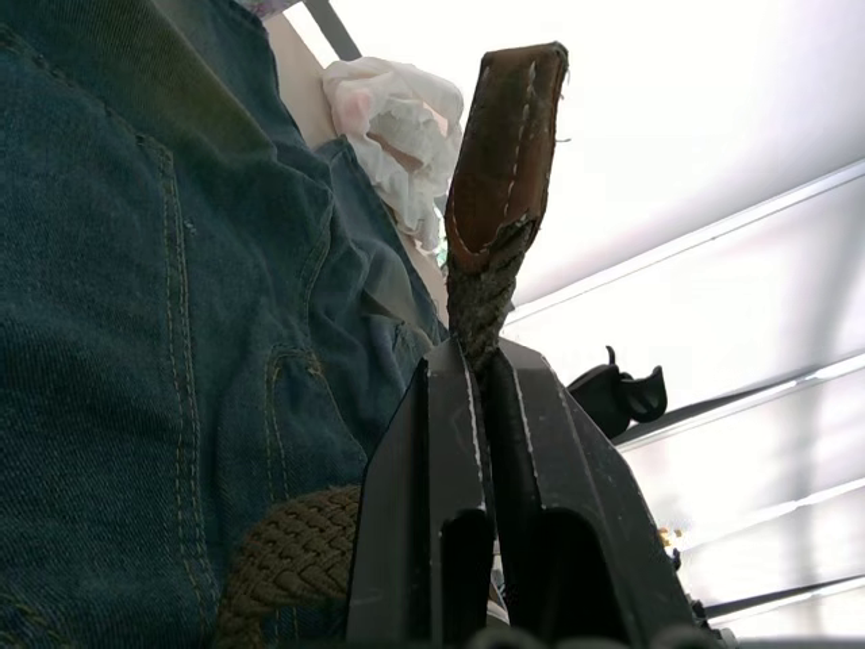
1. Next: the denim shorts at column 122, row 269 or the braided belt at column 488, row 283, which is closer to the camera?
the braided belt
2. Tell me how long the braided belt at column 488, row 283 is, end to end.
~5.1 cm
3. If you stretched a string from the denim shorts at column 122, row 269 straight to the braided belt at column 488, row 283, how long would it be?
~14.1 cm
